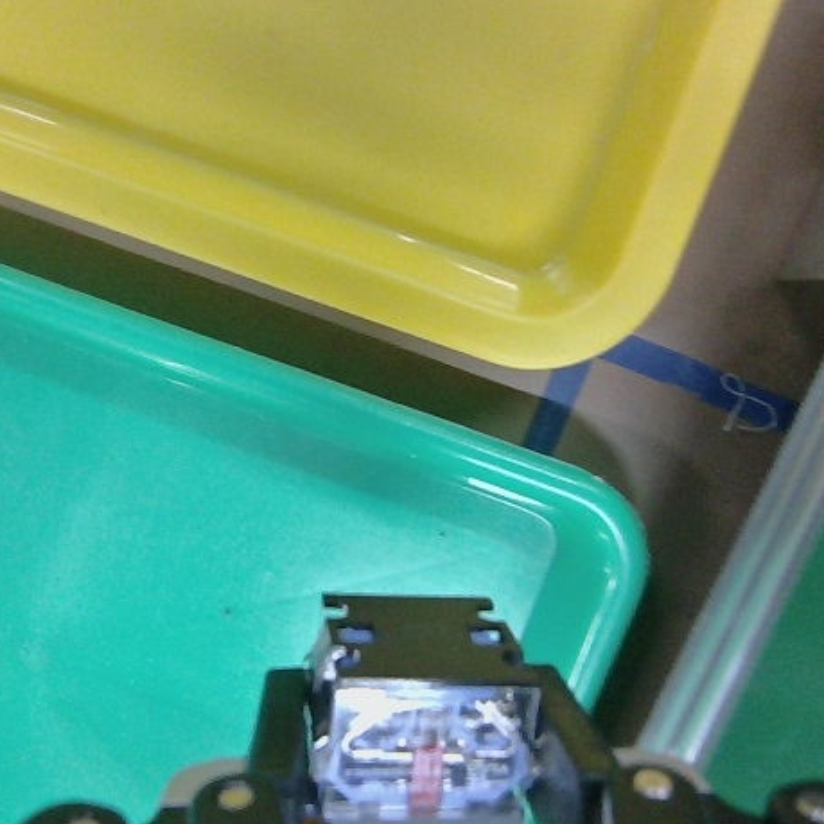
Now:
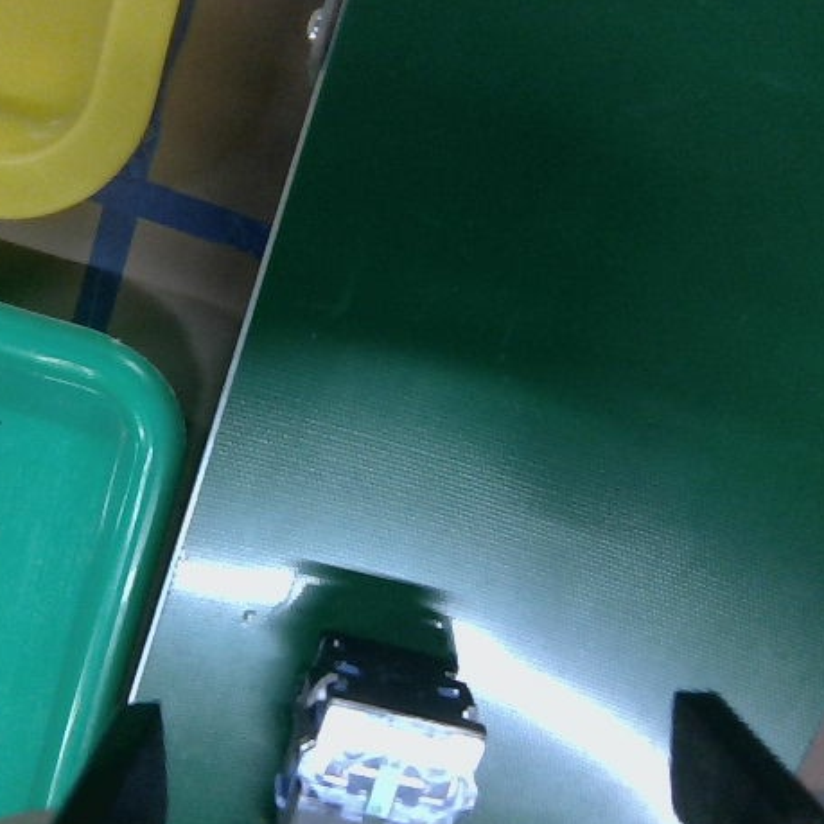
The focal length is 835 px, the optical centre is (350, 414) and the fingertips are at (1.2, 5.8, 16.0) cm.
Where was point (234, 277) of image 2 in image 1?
[676, 414]
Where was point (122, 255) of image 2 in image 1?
[575, 390]
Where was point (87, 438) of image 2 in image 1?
[522, 554]
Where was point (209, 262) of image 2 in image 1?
[654, 400]
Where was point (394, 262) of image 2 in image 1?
out of view
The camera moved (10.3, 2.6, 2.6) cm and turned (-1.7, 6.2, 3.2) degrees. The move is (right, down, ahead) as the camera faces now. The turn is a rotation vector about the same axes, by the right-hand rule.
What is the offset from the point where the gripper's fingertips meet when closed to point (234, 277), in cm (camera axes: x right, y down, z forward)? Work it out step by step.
Match in image 1: (676, 414)
Lens distortion: small
With the camera's turn undone = (676, 414) rotated by (1.7, -6.2, -3.2) degrees = (575, 375)
Parallax in x = 575 - 234 = 341 px
Pixels from centre = 575 - 350 = 225 px
Depth = (focal length * move right - pixels from centre * move ahead) / parallax = (835 * 10.3 - 225 * 2.6) / 341 = (8600.5 - 585) / 341 = 8015.5 / 341 = 23.5 cm
Right of the camera = (x - centre x) * depth / focal length = (234 - 350) * 23.5 / 835 = -3.3 cm
Down from the camera = (y - centre y) * depth / focal length = (277 - 414) * 23.5 / 835 = -3.9 cm
Offset = (right, down, depth) - fingertips = (-3.3, -3.9, 23.5) - (1.2, 5.8, 16.0) = (-4.5, -9.7, 7.5) cm
Between the fingers? no
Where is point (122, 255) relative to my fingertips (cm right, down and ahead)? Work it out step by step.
Match in image 1: (575, 390)
Lens distortion: small
With the camera's turn undone = (575, 390) rotated by (1.7, -6.2, -3.2) degrees = (478, 356)
Parallax in x = 478 - 122 = 356 px
Pixels from centre = 478 - 350 = 128 px
Depth = (focal length * move right - pixels from centre * move ahead) / parallax = (835 * 10.3 - 128 * 2.6) / 356 = (8600.5 - 332.8) / 356 = 8267.7 / 356 = 23.2 cm
Right of the camera = (x - centre x) * depth / focal length = (122 - 350) * 23.2 / 835 = -6.3 cm
Down from the camera = (y - centre y) * depth / focal length = (255 - 414) * 23.2 / 835 = -4.4 cm
Offset = (right, down, depth) - fingertips = (-6.3, -4.4, 23.2) - (1.2, 5.8, 16.0) = (-7.5, -10.2, 7.2) cm
Between the fingers? no
